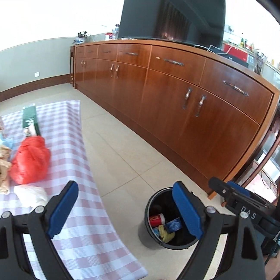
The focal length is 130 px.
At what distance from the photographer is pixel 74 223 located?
13.1cm

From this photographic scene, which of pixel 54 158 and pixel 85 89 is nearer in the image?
pixel 54 158

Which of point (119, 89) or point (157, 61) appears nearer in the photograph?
point (157, 61)

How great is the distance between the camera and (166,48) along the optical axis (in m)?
0.65

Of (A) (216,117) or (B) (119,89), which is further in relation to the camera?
(B) (119,89)

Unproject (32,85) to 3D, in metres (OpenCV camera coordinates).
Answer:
(-1.925, -1.065, 1.647)

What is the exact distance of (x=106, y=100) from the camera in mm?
1307

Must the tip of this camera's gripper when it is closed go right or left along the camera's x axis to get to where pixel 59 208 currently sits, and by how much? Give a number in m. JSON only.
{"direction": "left", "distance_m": 0.034}

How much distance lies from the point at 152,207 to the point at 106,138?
664 millimetres

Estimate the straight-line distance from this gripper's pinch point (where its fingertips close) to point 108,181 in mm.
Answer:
630

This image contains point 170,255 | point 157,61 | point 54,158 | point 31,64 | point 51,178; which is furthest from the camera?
point 31,64

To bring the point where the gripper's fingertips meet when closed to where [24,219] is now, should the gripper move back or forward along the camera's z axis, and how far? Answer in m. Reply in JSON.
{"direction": "back", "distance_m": 0.082}

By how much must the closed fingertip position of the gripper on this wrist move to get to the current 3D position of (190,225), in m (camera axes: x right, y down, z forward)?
(0.053, 0.015, -0.057)

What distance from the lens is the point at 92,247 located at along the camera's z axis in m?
0.11

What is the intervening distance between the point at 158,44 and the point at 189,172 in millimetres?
857

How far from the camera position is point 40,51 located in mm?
1407

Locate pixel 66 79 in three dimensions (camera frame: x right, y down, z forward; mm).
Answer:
(-1406, -1228, 2107)

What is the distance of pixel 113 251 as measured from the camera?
0.415ft

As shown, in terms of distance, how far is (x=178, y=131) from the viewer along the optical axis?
0.81 m

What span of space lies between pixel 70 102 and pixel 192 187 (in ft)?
2.74

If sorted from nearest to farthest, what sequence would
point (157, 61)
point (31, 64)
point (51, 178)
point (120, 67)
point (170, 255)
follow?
1. point (51, 178)
2. point (170, 255)
3. point (157, 61)
4. point (120, 67)
5. point (31, 64)

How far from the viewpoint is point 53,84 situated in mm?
1963

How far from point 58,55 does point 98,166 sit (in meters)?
2.30

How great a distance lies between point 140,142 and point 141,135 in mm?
67

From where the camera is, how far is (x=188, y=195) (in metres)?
0.09

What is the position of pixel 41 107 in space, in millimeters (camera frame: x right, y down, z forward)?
(-342, -124, 360)

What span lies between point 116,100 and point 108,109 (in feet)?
0.66
